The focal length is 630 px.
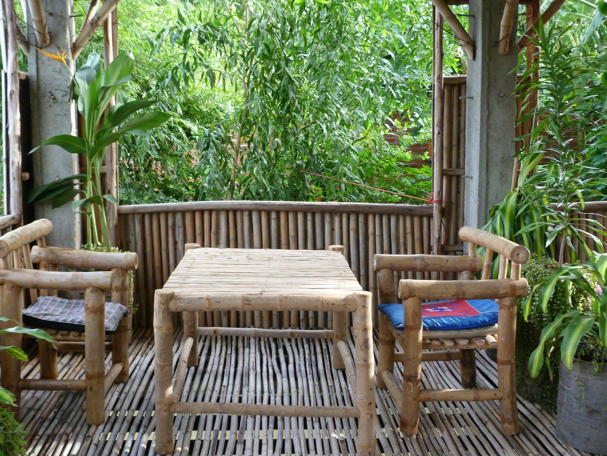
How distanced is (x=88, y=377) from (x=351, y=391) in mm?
1229

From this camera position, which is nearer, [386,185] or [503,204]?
[503,204]

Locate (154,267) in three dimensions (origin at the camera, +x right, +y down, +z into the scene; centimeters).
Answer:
(-98, 26, 412)

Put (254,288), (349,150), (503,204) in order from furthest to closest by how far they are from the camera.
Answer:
(349,150) > (503,204) > (254,288)

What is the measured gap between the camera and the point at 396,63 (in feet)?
19.9

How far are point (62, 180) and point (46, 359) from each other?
3.75 feet

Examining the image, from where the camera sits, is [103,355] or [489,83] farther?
[489,83]

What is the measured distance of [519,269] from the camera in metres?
2.81

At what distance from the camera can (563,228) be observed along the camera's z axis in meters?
3.20

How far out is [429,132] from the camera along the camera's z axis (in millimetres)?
6691

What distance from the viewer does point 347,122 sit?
200 inches

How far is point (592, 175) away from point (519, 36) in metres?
1.00

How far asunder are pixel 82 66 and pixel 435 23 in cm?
217

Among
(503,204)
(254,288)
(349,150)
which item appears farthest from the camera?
(349,150)

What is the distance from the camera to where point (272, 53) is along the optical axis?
4743 millimetres

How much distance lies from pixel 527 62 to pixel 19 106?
3.10 m

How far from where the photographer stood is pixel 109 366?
3464 millimetres

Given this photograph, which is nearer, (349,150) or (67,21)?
(67,21)

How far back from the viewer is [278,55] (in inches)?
187

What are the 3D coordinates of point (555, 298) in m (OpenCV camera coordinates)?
(1.11, 0.31, 2.82)

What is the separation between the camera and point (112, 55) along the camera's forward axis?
4.13 m

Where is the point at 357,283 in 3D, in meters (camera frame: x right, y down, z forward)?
(0.23, 0.23, 2.64)

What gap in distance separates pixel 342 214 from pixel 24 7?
7.84 ft
